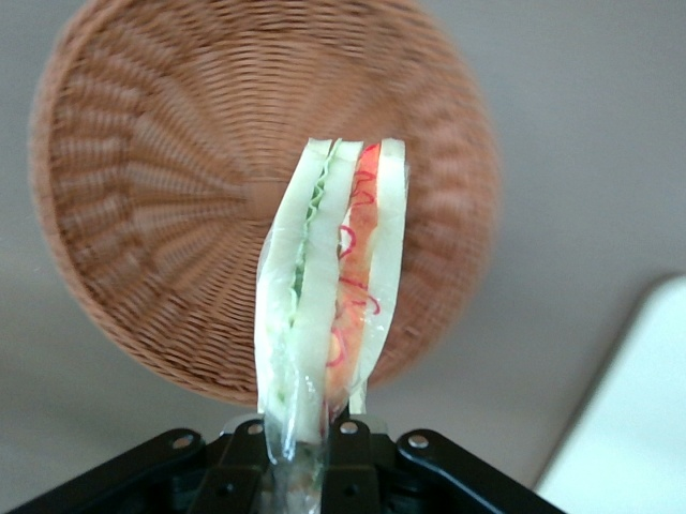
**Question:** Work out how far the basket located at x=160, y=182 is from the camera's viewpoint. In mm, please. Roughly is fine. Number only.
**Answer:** 304

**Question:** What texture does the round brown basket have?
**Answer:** It has a woven, wicker-like texture.

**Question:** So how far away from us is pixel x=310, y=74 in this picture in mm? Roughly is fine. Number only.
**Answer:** 277

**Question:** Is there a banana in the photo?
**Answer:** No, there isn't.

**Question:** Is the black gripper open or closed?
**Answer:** It is closed on the clear wrapper of the sandwich.

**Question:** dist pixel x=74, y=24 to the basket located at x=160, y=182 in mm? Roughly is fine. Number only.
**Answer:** 105

